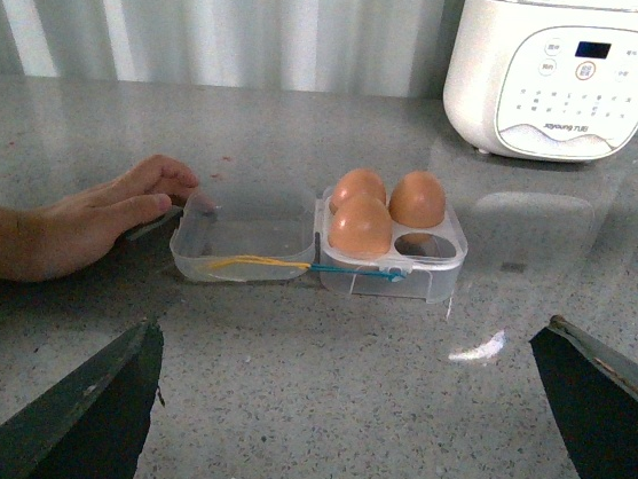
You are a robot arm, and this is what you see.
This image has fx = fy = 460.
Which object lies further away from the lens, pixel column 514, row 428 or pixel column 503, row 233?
pixel column 503, row 233
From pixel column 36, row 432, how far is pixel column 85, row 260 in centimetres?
26.9
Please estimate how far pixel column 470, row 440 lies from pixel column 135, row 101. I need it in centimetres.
62.6
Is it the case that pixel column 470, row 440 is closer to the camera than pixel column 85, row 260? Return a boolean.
true
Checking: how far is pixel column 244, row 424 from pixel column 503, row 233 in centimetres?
28.4
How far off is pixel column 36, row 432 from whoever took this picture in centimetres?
6.4
